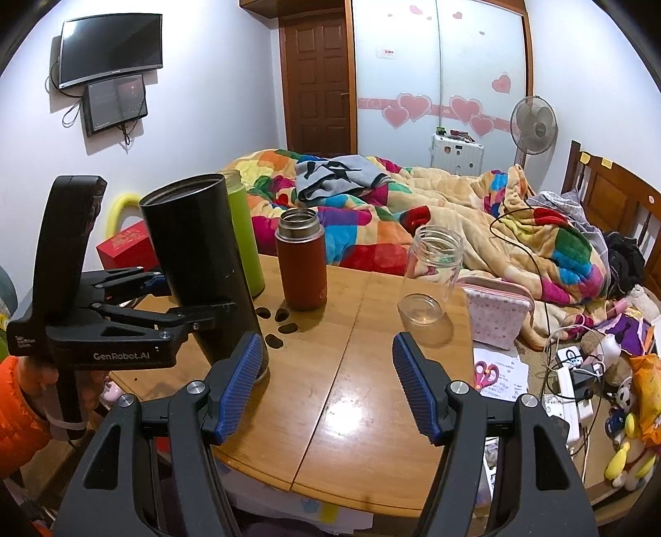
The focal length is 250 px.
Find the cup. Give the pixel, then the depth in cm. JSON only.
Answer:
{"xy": [198, 256], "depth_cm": 14.7}

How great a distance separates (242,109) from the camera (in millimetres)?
1951

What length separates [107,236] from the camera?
1003 mm

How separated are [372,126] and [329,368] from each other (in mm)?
2155

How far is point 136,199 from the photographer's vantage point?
3.745 ft

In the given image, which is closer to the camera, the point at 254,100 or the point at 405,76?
the point at 405,76

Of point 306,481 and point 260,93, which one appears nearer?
point 306,481

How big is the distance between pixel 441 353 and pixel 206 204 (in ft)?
0.957

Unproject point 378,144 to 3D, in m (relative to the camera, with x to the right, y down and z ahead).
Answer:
(0.466, -1.118, 1.974)

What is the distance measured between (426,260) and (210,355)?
0.242 m

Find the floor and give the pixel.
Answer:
(600, 435)

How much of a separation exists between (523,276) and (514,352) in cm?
19.8

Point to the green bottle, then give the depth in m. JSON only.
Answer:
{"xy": [247, 248], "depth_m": 0.330}

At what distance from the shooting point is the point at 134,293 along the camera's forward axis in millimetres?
171

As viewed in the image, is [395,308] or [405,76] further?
[405,76]

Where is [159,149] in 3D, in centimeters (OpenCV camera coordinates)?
(-106.0, -80.0, 124.0)

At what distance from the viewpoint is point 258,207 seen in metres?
0.680

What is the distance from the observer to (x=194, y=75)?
1.262 m

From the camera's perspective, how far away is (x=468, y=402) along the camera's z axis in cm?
6.4

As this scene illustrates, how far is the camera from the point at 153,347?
10.7 centimetres
